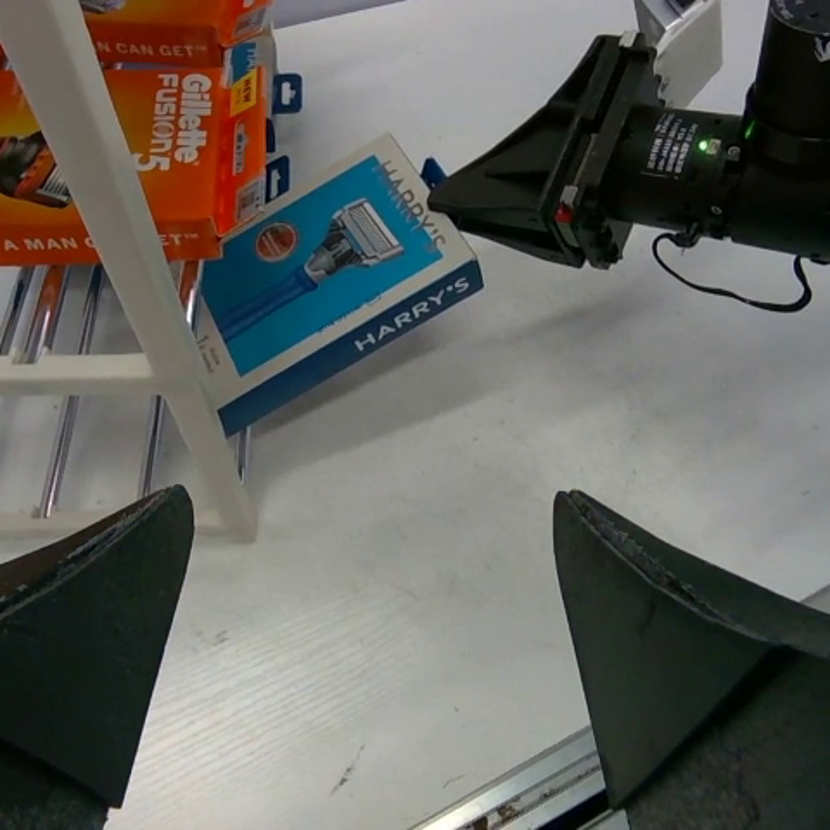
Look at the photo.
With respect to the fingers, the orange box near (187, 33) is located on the left.
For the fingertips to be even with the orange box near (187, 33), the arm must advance 28.4 centimeters.
